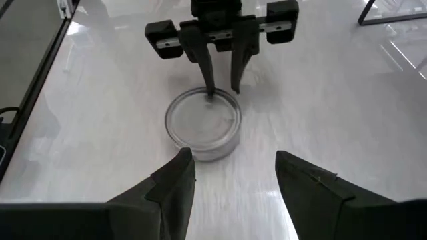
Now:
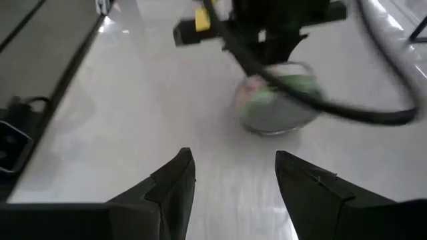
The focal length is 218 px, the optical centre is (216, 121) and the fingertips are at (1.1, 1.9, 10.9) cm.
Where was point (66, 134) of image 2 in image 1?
[43, 140]
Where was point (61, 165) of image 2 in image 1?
[41, 172]
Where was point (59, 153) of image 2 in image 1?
[37, 160]
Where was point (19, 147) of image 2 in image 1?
out of view
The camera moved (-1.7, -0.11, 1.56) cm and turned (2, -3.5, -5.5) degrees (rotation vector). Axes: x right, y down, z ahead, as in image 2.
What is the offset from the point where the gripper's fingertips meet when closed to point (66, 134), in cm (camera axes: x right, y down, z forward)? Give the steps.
Match in image 1: (43, 140)
Lens distortion: small
Without the rotation = (43, 140) rotated by (-2, 3.5, 5.5) degrees = (62, 131)
Shift in x = 62 − 66 = -4 px, too small to triangulate
Estimated depth ≈ 27.2 cm
Right of the camera ≈ -19.0 cm
Down from the camera ≈ 1.6 cm
From the fingertips = (right, down, depth) − fingertips = (-19.0, 1.6, 27.2) − (1.1, 1.9, 10.9) = (-20.1, -0.3, 16.3) cm
Is that point where the fingertips would close? no
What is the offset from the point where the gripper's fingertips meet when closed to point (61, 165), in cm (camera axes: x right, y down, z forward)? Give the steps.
Match in image 1: (41, 172)
Lens distortion: small
Without the rotation = (41, 172) rotated by (-2, 3.5, 5.5) degrees = (57, 162)
Shift in x = 57 − 61 = -4 px, too small to triangulate
Estimated depth ≈ 24.7 cm
Right of the camera ≈ -17.9 cm
Down from the camera ≈ 5.1 cm
From the fingertips = (right, down, depth) − fingertips = (-17.9, 5.1, 24.7) − (1.1, 1.9, 10.9) = (-19.0, 3.2, 13.8) cm
Is that point where the fingertips would close? no
